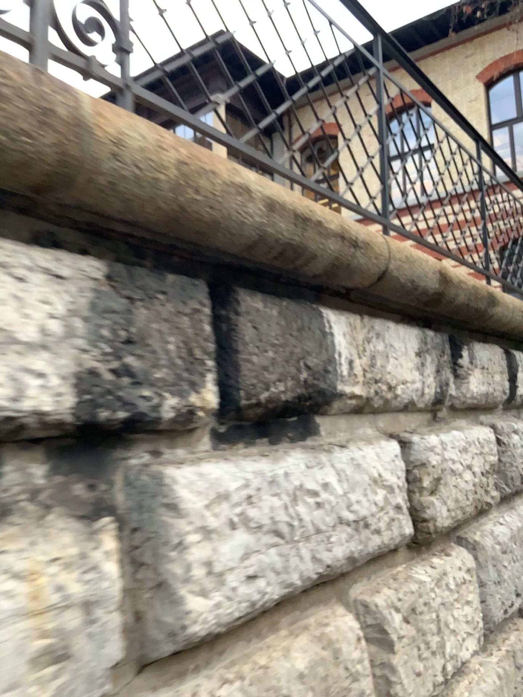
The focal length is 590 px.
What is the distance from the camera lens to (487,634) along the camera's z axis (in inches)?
90.3

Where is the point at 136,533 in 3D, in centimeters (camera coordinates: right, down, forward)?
(-23, 36, 109)

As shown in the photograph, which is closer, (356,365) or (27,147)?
(27,147)

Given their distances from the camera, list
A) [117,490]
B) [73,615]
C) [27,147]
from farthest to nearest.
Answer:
[117,490]
[73,615]
[27,147]

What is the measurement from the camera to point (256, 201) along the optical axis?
1.28 meters

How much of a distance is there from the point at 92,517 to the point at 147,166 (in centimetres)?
62

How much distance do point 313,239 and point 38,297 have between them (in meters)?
0.76

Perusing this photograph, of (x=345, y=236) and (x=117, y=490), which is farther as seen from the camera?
(x=345, y=236)

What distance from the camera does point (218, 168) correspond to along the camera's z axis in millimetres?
1189

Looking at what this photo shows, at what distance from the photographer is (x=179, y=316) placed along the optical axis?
49.0 inches

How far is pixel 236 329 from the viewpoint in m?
1.41

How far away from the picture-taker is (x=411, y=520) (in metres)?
2.03

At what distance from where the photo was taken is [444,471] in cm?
216

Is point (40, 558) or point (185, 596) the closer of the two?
point (40, 558)

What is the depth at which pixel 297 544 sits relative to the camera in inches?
54.7

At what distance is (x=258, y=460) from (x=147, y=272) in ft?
1.70

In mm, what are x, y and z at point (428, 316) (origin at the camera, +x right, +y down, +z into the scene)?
(697, -105, 2439)

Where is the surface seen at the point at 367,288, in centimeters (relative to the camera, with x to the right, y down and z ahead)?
(35, -17, 191)

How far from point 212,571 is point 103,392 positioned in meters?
0.42

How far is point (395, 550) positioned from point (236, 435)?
865mm

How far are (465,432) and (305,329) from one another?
3.89ft

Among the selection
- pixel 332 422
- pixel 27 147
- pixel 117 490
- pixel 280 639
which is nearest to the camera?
pixel 27 147

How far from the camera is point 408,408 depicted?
2234 mm
